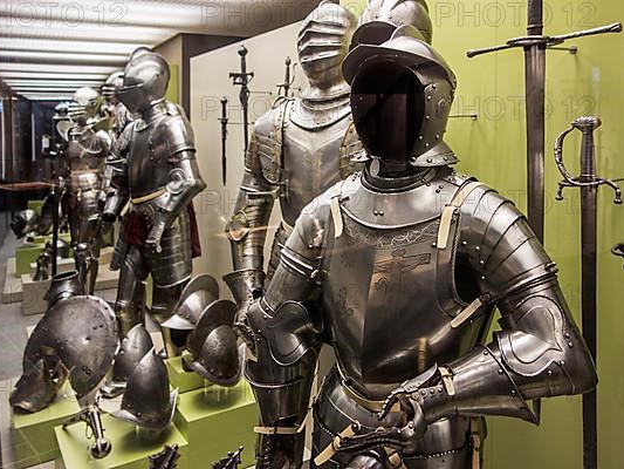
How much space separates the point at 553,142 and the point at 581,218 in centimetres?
23

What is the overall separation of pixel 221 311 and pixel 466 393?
1.73 metres

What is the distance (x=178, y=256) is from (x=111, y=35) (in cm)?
106

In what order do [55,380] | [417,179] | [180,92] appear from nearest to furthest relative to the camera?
[417,179]
[180,92]
[55,380]

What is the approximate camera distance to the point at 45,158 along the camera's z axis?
117 inches

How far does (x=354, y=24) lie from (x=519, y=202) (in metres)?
0.80

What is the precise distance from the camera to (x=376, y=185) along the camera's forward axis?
162 cm

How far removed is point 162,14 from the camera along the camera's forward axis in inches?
91.2

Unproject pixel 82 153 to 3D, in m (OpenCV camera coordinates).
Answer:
(-1.07, -0.38, 3.22)

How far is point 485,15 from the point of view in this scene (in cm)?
204

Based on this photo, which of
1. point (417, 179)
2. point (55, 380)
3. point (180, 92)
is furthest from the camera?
point (55, 380)

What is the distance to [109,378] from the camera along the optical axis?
3156 millimetres

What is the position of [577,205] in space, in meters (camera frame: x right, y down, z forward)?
(0.71, -0.08, 1.84)

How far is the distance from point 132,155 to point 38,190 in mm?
436

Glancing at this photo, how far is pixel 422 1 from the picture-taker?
2.09 metres

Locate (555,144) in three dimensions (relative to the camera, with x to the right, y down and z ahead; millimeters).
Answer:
(622, -229, 1763)

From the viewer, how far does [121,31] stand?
2379mm

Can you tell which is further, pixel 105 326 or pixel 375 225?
pixel 105 326

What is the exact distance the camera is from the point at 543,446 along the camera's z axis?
201cm

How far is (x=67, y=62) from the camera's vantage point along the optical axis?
2488 millimetres

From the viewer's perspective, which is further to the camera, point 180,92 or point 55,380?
point 55,380

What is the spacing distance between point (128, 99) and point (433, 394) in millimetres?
2072

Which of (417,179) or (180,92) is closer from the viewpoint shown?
(417,179)
